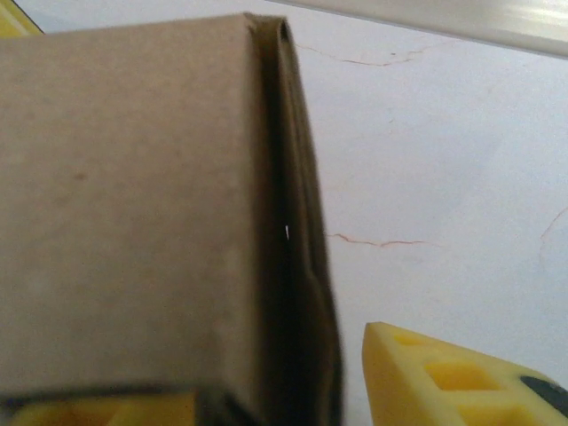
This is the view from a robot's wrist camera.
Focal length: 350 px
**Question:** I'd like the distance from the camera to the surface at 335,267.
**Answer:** 195 mm.

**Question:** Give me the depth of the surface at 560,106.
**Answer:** That's 254 mm.

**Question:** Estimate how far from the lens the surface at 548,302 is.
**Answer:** It's 178 mm away.

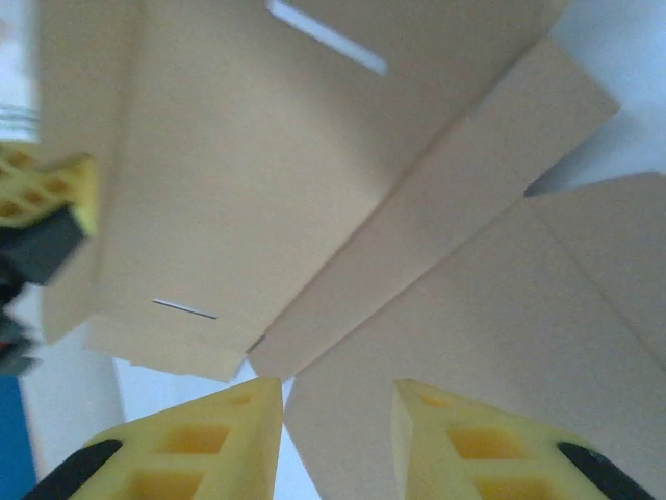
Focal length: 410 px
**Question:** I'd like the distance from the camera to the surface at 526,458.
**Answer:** 60 mm.

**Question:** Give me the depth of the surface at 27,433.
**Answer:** That's 664 mm.

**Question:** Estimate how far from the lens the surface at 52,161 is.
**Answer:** It's 198 mm away.

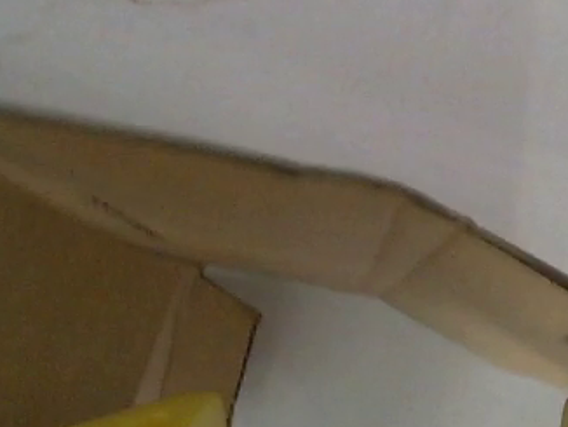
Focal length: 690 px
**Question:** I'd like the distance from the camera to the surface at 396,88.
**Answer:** 227 mm.

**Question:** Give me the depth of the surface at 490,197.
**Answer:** That's 222 mm.

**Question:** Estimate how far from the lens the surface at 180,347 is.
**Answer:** It's 232 mm away.

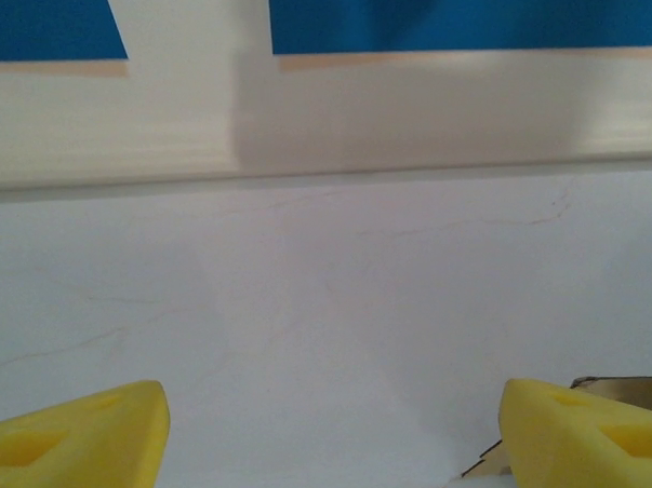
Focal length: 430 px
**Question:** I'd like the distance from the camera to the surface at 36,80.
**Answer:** 366 mm.

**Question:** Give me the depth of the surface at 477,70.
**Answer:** That's 403 mm.

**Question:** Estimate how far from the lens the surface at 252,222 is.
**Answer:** It's 420 mm away.

